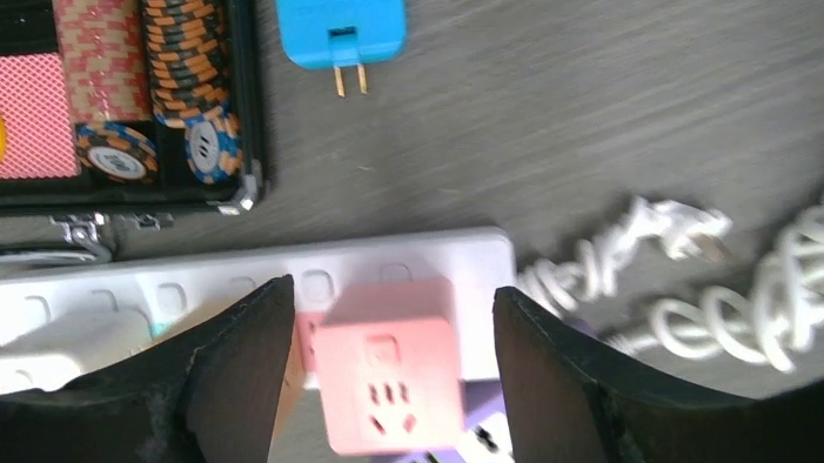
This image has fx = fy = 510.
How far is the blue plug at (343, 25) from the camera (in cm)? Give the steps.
Physical span: about 6.4 cm
Endpoints: (280, 25), (404, 25)
Span in the image = 404 - 280 = 124 px
Depth = focal length * physical span / span in the image = 510 * 6.4 / 124 = 26.3 cm
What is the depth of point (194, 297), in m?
0.28
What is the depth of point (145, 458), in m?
0.07
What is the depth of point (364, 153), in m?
0.28
